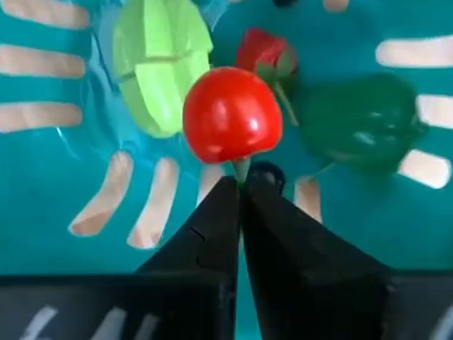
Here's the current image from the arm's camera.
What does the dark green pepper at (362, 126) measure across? 5.1 centimetres
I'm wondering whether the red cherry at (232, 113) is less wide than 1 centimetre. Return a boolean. False
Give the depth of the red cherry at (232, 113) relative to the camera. 9.8 centimetres
